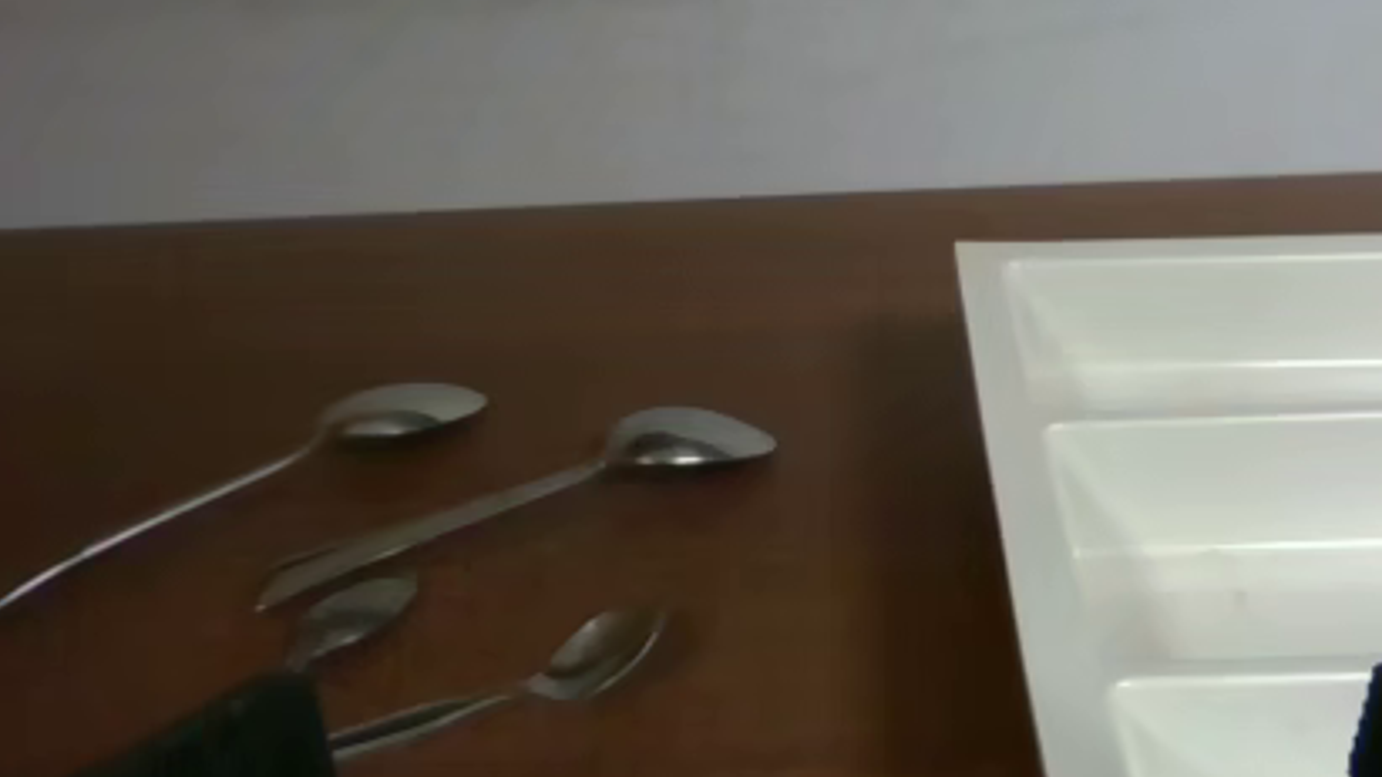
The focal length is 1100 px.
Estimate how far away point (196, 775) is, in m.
0.08
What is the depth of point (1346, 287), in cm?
42.4
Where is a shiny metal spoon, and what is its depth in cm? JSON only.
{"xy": [603, 650], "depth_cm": 32.4}
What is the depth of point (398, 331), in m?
0.50
